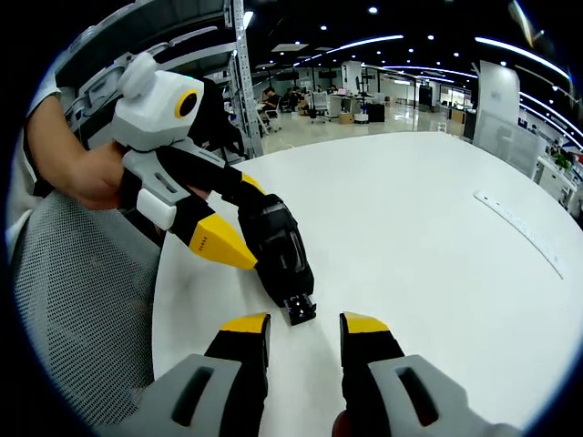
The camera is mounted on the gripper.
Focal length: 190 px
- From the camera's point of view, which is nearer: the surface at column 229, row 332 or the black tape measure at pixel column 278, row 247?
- Going with the surface at column 229, row 332.
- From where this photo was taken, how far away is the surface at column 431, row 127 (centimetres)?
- Its depth is about 366.6 centimetres.
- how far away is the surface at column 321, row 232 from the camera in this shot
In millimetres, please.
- The depth is 252 millimetres.
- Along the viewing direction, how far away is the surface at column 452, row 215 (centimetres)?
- It's 24.5 centimetres away.
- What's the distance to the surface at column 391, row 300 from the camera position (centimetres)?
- 16.3 centimetres, roughly.
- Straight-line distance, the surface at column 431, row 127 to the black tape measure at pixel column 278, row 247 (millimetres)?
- roughly 5503 millimetres
